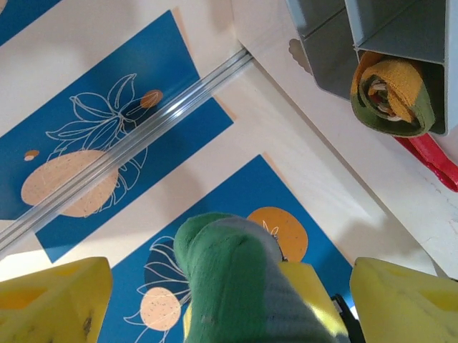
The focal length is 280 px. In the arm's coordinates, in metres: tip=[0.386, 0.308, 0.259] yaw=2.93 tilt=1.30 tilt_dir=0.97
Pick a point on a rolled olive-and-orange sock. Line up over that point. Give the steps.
Rolled olive-and-orange sock: at (393, 93)
Going straight down, the gripper lands at: (231, 271)
Error right in the picture ≈ -0.005 m, after correcting for the viewing angle (in raw pixels, the point is right of the landing spot)
Error up in the picture ≈ -0.102 m, after correcting for the viewing angle (in raw pixels, the point is above the landing spot)
Picture right, in the arm's axes = (cos(yaw), sin(yaw)) = (cos(2.93), sin(2.93)) = (-0.978, 0.210)
Picture up, in the arm's axes = (-sin(yaw), cos(yaw)) = (-0.210, -0.978)
Move = error right × picture right + error up × picture up = -0.005 × (-0.978, 0.210) + (-0.102) × (-0.210, -0.978) = (0.026, 0.099) m
Target = tip + move = (0.386, 0.308) + (0.026, 0.099) = (0.412, 0.407) m
Distance to move = √(0.026² + 0.099²) = 0.102 m
Lined up before moving (within 0.02 m)? 0.102 ≥ 0.02, so no
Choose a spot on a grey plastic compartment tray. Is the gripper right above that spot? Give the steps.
Grey plastic compartment tray: at (322, 50)
Going straight down, the gripper lands at: (231, 271)
Error right in the picture ≈ -0.074 m, after correcting for the viewing angle (in raw pixels, the point is right of the landing spot)
Error up in the picture ≈ -0.204 m, after correcting for the viewing angle (in raw pixels, the point is above the landing spot)
Picture right, in the arm's axes = (cos(yaw), sin(yaw)) = (cos(2.93), sin(2.93)) = (-0.978, 0.210)
Picture up, in the arm's axes = (-sin(yaw), cos(yaw)) = (-0.210, -0.978)
Move = error right × picture right + error up × picture up = -0.074 × (-0.978, 0.210) + (-0.204) × (-0.210, -0.978) = (0.115, 0.184) m
Target = tip + move = (0.386, 0.308) + (0.115, 0.184) = (0.501, 0.492) m
Distance to move = √(0.115² + 0.184²) = 0.217 m
Lined up (within 0.02 m)? 0.217 ≥ 0.02, so no
